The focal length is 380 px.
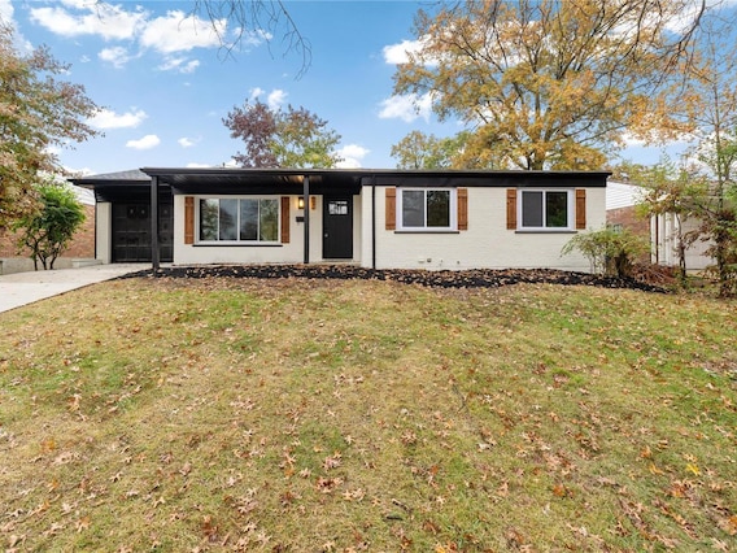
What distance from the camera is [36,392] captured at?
3.65 meters

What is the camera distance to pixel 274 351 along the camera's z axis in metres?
4.73

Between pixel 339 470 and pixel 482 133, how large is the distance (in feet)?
50.6

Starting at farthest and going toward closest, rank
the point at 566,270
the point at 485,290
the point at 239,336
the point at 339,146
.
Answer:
1. the point at 339,146
2. the point at 566,270
3. the point at 485,290
4. the point at 239,336

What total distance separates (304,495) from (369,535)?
0.53 metres

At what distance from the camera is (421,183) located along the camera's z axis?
10.1m

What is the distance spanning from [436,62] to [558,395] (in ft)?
53.6

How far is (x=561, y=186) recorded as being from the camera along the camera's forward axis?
10226 millimetres

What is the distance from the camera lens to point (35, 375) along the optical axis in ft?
12.9

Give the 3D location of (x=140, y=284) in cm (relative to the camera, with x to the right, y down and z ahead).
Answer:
(-471, 17, 776)

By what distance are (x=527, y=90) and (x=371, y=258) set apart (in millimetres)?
11585

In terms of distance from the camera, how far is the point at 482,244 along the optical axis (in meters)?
10.3

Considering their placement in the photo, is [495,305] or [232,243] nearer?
[495,305]

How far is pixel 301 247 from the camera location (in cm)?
1194

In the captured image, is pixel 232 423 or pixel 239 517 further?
pixel 232 423

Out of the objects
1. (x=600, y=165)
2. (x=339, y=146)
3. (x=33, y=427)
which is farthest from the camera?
(x=339, y=146)

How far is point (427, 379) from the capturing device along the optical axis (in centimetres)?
412

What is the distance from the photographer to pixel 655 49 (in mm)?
3457

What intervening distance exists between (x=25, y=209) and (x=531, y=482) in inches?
522

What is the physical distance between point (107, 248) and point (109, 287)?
6803 mm

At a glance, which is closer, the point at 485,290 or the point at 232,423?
the point at 232,423

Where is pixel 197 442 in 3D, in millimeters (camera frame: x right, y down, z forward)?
(-1383, 1341, 3046)

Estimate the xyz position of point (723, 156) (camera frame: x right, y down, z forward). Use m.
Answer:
(7.84, -2.65, 8.43)
